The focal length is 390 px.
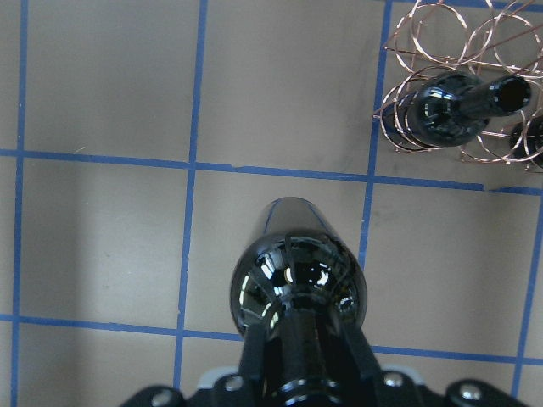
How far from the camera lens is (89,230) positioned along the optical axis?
556 mm

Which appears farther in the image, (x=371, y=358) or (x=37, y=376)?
(x=37, y=376)

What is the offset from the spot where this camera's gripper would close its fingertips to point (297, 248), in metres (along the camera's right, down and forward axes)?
(0.000, -0.035, 0.039)

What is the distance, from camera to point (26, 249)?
561mm

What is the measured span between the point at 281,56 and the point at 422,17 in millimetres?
192

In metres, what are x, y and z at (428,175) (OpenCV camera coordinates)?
(0.212, -0.039, 0.538)

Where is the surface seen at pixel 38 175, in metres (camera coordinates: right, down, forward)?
(-0.328, -0.040, 0.551)

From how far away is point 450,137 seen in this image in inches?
14.50

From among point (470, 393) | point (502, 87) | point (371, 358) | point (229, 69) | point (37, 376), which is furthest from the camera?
point (37, 376)

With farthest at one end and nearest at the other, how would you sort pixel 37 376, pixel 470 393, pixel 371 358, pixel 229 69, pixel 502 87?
pixel 37 376 → pixel 229 69 → pixel 502 87 → pixel 371 358 → pixel 470 393

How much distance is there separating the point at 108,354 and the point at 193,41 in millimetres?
459

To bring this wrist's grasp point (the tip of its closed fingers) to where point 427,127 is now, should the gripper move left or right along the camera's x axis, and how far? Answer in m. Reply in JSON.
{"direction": "right", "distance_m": 0.134}

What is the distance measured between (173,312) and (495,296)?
45.4 cm

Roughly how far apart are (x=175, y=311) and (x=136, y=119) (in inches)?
10.80

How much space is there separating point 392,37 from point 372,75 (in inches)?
2.19

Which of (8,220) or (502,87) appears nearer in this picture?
(502,87)

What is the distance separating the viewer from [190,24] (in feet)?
1.730

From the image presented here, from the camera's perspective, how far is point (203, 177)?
1.790 feet

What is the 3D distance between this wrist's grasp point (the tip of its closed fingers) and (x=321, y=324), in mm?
13

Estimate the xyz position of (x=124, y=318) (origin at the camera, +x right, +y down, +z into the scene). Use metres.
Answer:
(-0.214, 0.165, 0.567)

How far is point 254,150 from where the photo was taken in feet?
1.773

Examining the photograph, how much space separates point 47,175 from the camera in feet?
1.807

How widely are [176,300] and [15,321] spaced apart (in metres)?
0.240

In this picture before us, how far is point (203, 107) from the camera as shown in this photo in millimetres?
537

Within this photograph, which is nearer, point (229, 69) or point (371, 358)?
point (371, 358)

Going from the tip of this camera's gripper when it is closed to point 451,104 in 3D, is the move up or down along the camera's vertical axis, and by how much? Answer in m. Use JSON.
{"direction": "up", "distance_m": 0.145}

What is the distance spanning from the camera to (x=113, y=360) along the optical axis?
1.879 ft
